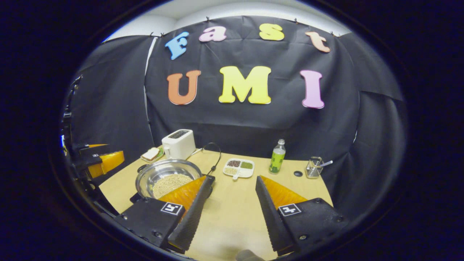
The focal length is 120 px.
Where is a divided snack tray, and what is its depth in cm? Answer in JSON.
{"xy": [239, 168], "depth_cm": 57.4}
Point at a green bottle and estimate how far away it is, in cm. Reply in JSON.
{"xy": [279, 149], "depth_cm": 49.8}
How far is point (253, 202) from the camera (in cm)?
37.7
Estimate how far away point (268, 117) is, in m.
0.732
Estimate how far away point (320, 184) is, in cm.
40.1
